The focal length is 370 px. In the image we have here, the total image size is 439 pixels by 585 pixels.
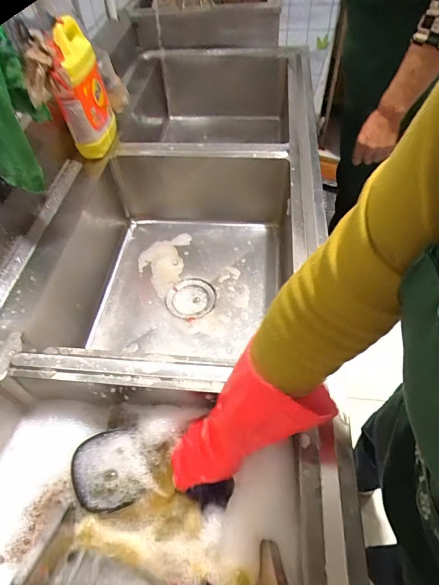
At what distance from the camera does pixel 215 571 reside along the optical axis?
0.450m

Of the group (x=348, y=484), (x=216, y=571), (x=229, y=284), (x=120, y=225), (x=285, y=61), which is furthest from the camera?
(x=285, y=61)

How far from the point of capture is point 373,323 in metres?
0.302

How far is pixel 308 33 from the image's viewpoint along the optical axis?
1.899 metres

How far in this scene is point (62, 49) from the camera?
66.0 cm

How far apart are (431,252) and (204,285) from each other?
2.174 feet

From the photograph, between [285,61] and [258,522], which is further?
[285,61]

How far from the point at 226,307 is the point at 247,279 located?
0.307ft

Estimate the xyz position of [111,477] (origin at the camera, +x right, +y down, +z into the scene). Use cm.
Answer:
(-15.5, 26.4, 52.8)

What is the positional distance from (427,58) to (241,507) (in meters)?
0.869

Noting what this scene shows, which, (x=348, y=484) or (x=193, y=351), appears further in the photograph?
(x=193, y=351)

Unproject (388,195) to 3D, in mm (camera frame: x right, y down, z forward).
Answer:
(112, -64, 243)

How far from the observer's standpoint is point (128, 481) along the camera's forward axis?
0.530 meters

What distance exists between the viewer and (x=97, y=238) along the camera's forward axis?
36.60 inches

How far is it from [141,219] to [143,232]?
0.035 m

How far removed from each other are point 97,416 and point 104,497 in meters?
0.115

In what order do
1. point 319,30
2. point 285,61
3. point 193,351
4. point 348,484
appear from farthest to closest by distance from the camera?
point 319,30 > point 285,61 > point 193,351 > point 348,484

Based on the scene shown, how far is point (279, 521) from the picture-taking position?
47.3cm

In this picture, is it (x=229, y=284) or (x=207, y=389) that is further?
(x=229, y=284)

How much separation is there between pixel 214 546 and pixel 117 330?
0.445 meters

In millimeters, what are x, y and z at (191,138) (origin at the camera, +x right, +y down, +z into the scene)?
(-96, -526, 1255)

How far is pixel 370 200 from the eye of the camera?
25.6 cm

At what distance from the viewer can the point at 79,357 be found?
0.523 metres
